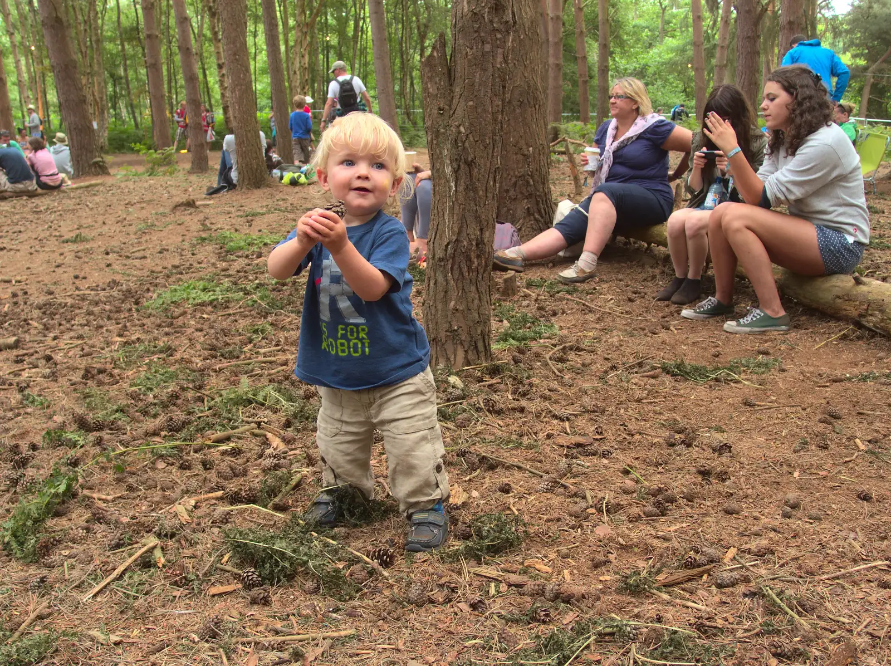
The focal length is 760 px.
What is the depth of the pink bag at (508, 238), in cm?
655.5
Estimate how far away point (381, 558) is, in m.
2.61
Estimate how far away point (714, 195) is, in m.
5.60
